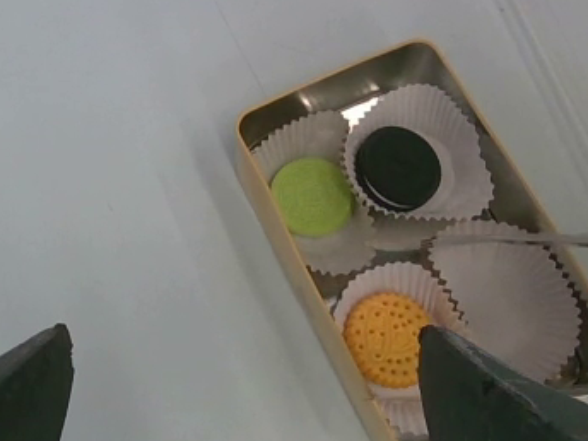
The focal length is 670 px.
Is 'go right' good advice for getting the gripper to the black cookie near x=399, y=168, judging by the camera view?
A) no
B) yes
B
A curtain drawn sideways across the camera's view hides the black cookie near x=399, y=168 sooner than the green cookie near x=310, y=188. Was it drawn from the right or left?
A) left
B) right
B
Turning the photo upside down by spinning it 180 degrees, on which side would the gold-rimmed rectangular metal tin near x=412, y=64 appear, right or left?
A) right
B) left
B
